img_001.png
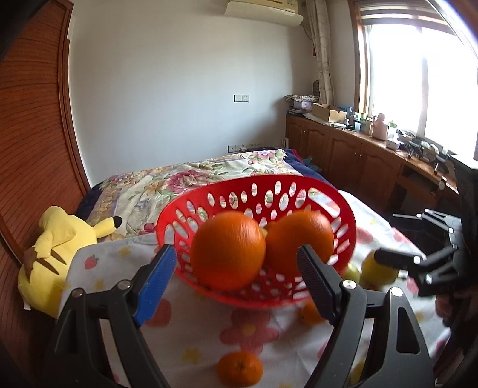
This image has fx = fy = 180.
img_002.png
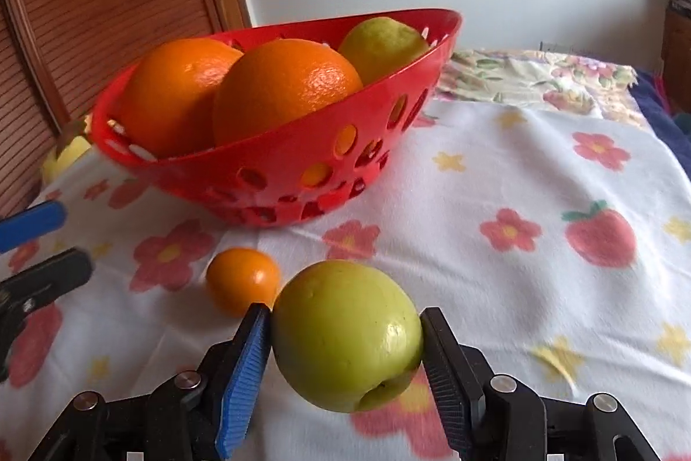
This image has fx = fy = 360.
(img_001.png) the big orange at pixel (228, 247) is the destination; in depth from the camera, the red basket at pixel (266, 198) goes closer
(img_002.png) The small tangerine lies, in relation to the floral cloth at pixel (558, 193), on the left side of it in the image.
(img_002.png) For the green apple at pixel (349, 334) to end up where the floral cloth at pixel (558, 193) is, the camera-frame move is 14 centimetres to the right, 5 centimetres up and 11 centimetres forward.
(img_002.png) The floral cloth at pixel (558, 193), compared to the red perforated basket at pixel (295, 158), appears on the right side in the image.
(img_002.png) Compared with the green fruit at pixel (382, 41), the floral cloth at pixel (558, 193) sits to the right in the photo.
